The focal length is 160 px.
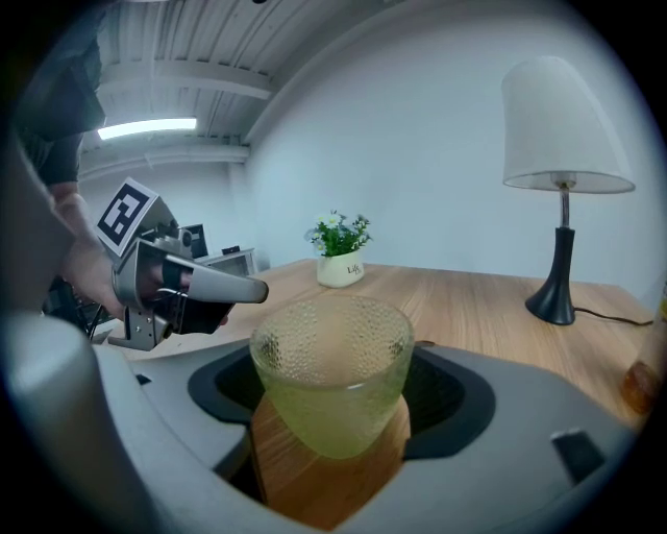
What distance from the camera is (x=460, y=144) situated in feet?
1.485

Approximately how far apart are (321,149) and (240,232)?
6.409 ft

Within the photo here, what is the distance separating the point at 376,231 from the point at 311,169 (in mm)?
706

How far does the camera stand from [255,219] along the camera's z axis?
80.90 inches

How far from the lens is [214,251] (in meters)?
2.159

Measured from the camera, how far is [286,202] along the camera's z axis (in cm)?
143.5

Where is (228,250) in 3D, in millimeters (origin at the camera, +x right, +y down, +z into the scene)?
(-1196, -140, 1628)

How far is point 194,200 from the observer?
1.848m

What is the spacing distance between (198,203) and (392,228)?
270.1 centimetres

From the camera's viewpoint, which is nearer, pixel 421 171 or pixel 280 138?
pixel 421 171

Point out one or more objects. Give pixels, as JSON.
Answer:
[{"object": "cup", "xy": [332, 367]}]

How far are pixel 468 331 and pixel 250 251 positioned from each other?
2.064 meters

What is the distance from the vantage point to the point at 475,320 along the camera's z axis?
0.471 feet

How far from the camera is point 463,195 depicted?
1.728ft

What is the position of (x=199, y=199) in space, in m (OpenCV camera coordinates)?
(-2.037, -0.969, 1.900)

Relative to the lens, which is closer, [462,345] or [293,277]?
[462,345]

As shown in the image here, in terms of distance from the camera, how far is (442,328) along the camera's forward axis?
0.494 feet

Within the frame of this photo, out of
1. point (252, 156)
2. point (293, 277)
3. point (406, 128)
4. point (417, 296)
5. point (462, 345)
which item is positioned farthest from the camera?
point (252, 156)
